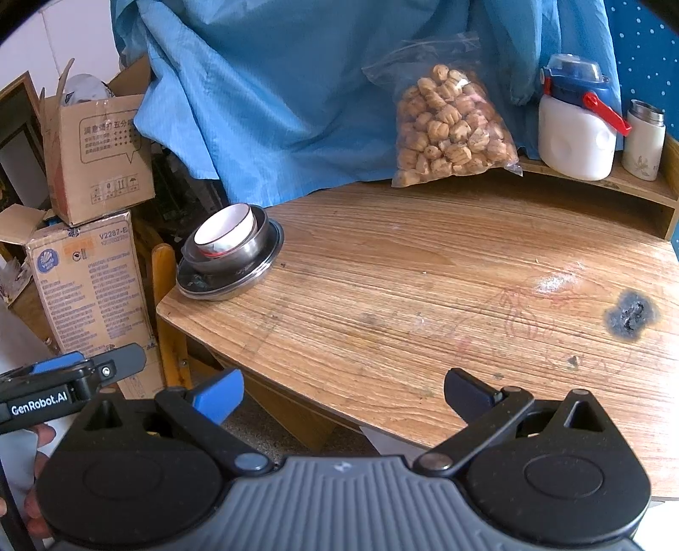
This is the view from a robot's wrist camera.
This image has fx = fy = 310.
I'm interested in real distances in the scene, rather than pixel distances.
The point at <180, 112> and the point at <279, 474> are fifty centimetres apart.
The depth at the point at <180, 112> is thirty-seven centimetres.
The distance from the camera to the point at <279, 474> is five centimetres.
